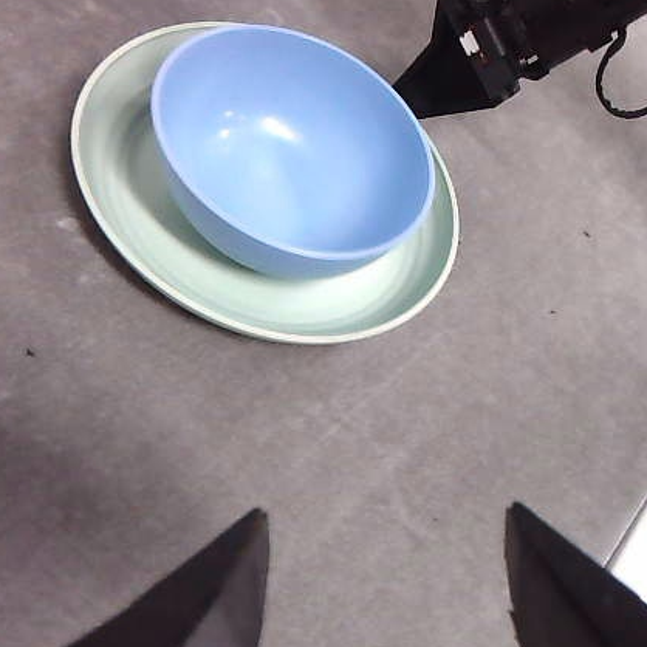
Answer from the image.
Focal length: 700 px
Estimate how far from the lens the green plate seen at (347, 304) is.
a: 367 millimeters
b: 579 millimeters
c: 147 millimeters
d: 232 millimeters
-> a
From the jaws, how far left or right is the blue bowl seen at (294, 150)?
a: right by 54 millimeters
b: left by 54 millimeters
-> b
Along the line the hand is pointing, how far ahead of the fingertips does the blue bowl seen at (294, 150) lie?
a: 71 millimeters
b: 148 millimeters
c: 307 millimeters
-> c
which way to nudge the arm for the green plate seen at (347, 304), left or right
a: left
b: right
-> a
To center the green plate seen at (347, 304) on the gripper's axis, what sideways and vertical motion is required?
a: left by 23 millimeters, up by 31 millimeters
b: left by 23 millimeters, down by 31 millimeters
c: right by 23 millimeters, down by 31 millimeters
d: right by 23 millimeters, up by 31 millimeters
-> b
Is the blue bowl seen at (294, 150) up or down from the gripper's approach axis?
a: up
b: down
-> a
